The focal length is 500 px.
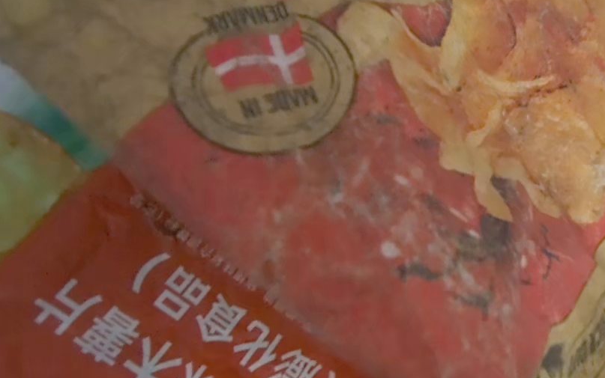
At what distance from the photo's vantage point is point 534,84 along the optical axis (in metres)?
0.149

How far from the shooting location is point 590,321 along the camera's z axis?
0.136 metres

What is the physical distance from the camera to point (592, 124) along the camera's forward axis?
0.153 m

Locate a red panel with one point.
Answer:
(387, 224)

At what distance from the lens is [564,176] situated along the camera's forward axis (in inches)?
5.72

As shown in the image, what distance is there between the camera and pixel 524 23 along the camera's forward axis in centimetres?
15.5

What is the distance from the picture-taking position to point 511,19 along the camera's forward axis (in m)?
0.154
